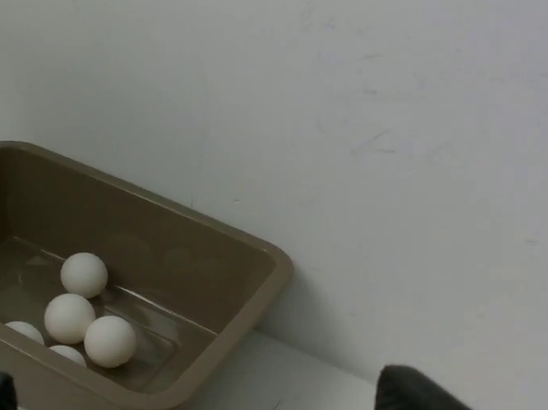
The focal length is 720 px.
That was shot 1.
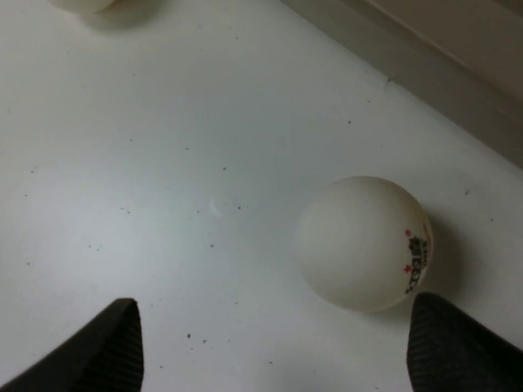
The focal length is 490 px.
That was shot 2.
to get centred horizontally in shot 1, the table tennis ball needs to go right.
